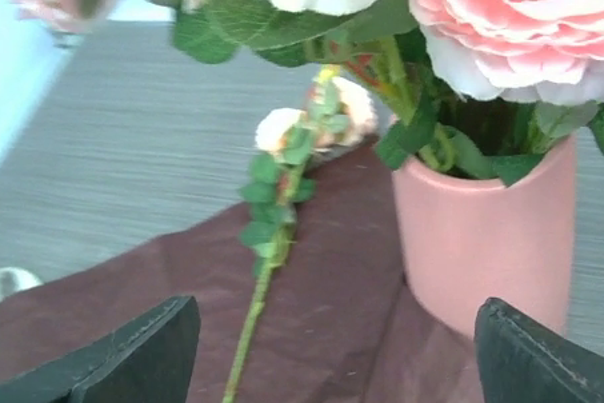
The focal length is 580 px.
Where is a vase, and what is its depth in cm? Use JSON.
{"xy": [486, 231], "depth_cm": 28.1}
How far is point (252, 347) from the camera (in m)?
0.548
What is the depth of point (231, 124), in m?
0.707
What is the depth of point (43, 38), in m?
0.921
